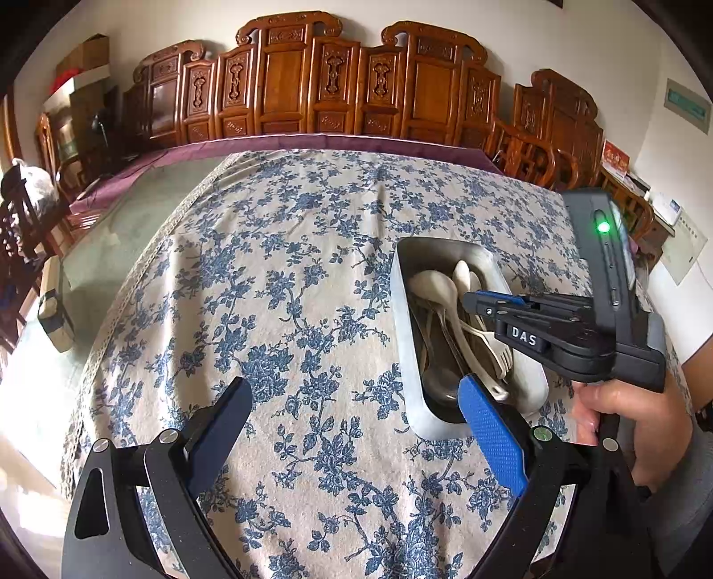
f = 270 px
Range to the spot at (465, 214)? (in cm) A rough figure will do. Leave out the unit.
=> 46
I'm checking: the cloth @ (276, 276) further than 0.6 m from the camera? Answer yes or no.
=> no
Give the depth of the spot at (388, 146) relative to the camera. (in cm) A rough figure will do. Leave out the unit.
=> 100
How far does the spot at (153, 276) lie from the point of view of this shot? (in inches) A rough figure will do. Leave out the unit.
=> 12
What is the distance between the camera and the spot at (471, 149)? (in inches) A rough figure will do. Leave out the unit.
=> 43
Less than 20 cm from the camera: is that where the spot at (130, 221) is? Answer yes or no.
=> no
